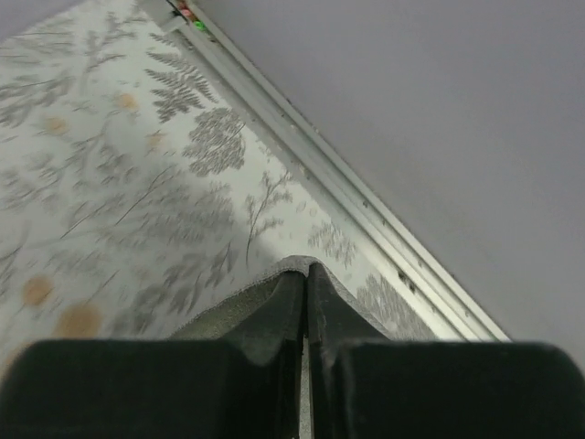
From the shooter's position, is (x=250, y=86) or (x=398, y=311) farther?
(x=250, y=86)

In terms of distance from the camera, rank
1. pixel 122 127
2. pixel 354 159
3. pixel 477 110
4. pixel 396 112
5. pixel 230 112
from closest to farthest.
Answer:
pixel 477 110 < pixel 396 112 < pixel 122 127 < pixel 230 112 < pixel 354 159

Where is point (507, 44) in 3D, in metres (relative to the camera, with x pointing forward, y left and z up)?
(0.205, -0.114, 0.093)

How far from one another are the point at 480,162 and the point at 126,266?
10.72 inches

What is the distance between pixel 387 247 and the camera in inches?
14.00

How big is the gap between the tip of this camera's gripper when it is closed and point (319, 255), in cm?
18.9

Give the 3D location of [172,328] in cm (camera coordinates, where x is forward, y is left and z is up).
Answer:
(30.1, 9.1, -8.3)

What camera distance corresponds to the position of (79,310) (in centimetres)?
29.4

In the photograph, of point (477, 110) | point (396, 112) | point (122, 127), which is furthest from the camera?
point (122, 127)

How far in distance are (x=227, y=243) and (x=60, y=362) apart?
0.294 metres

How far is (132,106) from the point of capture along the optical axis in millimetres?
341

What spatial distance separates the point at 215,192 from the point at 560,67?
9.87 inches

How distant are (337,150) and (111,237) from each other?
0.219 meters

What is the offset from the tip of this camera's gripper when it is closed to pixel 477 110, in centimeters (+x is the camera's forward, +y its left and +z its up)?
(9.7, -11.2, 8.9)

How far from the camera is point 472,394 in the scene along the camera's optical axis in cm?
3.0

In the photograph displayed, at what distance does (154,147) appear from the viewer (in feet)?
1.101

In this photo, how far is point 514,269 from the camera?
317 mm

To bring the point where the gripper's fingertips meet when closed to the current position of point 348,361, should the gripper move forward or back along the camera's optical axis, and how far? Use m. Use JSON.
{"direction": "back", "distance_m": 0.116}

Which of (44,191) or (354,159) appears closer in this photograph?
(44,191)

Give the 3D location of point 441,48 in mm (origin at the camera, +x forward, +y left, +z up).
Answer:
(237, -91, 104)

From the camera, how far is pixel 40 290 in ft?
0.960

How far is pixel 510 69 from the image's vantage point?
0.212 meters

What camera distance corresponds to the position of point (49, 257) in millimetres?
299

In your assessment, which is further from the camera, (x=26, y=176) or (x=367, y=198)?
(x=367, y=198)

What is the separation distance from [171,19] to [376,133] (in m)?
0.227

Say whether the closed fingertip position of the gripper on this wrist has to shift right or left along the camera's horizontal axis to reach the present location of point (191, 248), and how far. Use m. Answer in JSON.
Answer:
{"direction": "left", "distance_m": 0.086}

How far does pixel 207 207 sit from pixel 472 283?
25.6cm
